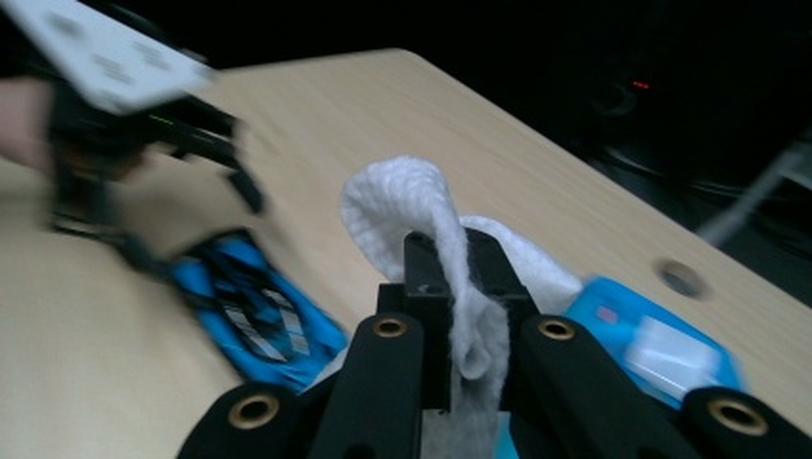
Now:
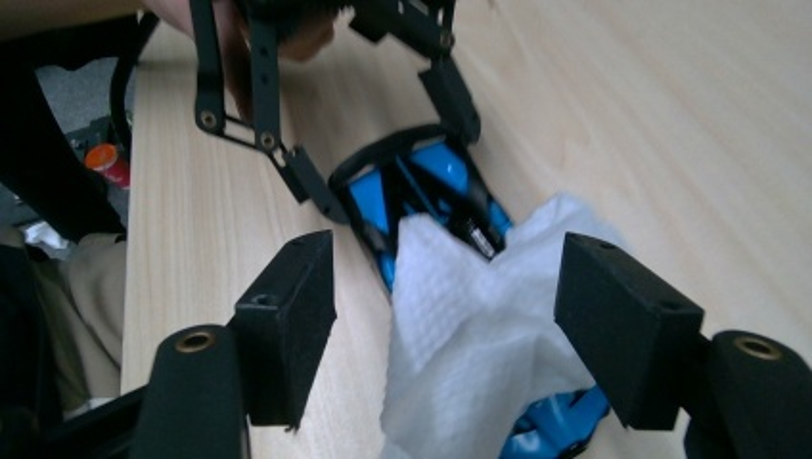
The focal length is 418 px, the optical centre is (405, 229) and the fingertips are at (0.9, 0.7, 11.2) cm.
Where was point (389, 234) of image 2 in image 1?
[207, 294]
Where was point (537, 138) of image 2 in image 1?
[305, 235]
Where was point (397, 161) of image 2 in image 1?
[207, 253]
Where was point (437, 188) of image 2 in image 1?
[239, 264]
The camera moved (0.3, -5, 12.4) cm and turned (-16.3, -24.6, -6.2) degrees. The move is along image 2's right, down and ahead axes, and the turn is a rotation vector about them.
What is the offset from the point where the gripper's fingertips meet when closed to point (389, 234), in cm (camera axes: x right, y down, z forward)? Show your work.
Match in image 1: (207, 294)
Lens distortion: small
With the camera's turn undone = (207, 294) rotated by (16.3, 24.6, 6.2) degrees = (401, 162)
Shift in y = 162 - 234 = -72 px
Pixels from centre = 162 - 229 = -67 px
Depth = (focal length · move down - pixels from centre · move ahead) / shift = (418 · (-5) - (-67) · 12.4) / (-72) = (-2090 - (-830.8)) / (-72) = -1259.2 / (-72) = 17.5 cm
Right of the camera = (x - centre x) · depth / focal length = (389 - 405) · 17.5 / 418 = -0.7 cm
Down from the camera = (y - centre y) · depth / focal length = (234 - 229) · 17.5 / 418 = 0.2 cm
Offset = (right, down, depth) - fingertips = (-0.7, 0.2, 17.5) - (0.9, 0.7, 11.2) = (-1.6, -0.5, 6.3) cm
Between the fingers? no
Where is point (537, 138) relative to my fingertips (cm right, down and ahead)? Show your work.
Match in image 1: (305, 235)
Lens distortion: small
With the camera's turn undone = (305, 235) rotated by (16.3, 24.6, 6.2) degrees = (495, 111)
Shift in x = 495 - 537 = -42 px
Pixels from centre = 495 - 405 = 90 px
Depth = (focal length · move right - pixels from centre · move ahead) / shift = (418 · 0.3 - 90 · 12.4) / (-42) = (125.4 - 1116) / (-42) = -990.6 / (-42) = 23.6 cm
Right of the camera = (x - centre x) · depth / focal length = (537 - 405) · 23.6 / 418 = 7.5 cm
Down from the camera = (y - centre y) · depth / focal length = (138 - 229) · 23.6 / 418 = -5.1 cm
Offset = (right, down, depth) - fingertips = (7.5, -5.1, 23.6) - (0.9, 0.7, 11.2) = (6.6, -5.8, 12.4) cm
Between the fingers? no
